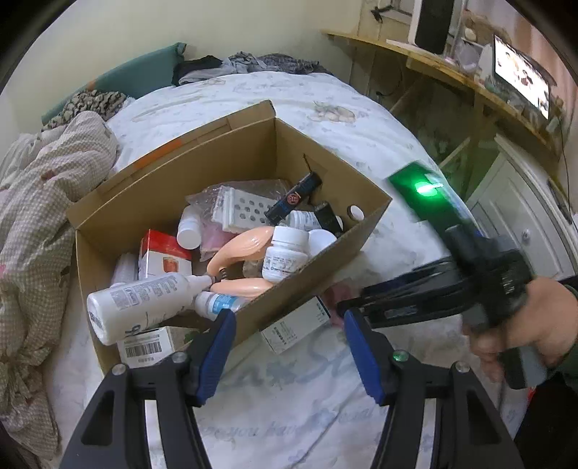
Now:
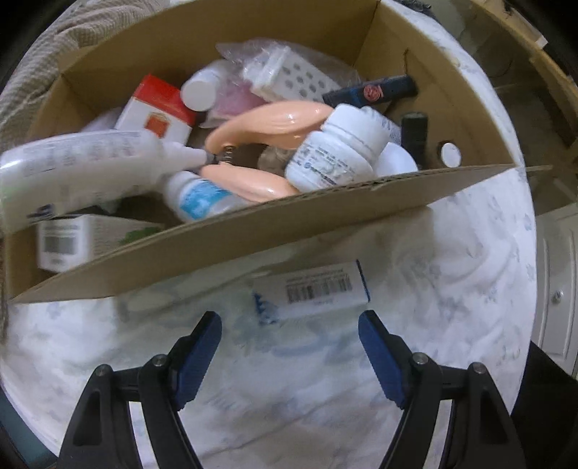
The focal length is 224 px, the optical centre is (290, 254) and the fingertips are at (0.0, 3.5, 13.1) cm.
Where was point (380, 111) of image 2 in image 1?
[304, 205]
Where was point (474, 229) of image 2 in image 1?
[402, 246]
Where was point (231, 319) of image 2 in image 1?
[262, 372]
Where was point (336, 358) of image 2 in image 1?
[339, 370]
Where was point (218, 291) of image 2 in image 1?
[249, 357]
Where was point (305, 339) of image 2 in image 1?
[313, 366]
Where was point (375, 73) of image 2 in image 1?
[292, 175]
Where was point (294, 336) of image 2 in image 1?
[306, 366]
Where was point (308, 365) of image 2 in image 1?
[323, 382]
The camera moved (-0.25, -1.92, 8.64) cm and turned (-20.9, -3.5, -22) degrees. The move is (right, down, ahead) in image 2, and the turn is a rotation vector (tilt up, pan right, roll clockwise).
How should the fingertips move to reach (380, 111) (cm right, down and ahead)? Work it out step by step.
In image 1: (304, 205)
Lens distortion: too large to triangulate
Depth by eye ≈ 16.6 cm
Right of the camera ≈ 8.5 cm
Down from the camera ≈ -13.4 cm
Offset = (right, down, depth) - fingertips = (8.5, -13.4, 16.6) - (0.0, 3.5, 13.1) = (8.5, -16.9, 3.5) cm
Between the fingers? no
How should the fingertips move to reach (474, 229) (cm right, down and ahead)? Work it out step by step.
In image 1: (402, 246)
Lens distortion: too large to triangulate
Depth by eye ≈ 16.4 cm
Right of the camera ≈ 18.1 cm
Down from the camera ≈ -2.5 cm
Offset = (right, down, depth) - fingertips = (18.1, -2.5, 16.4) - (0.0, 3.5, 13.1) = (18.1, -6.0, 3.3) cm
Between the fingers? no
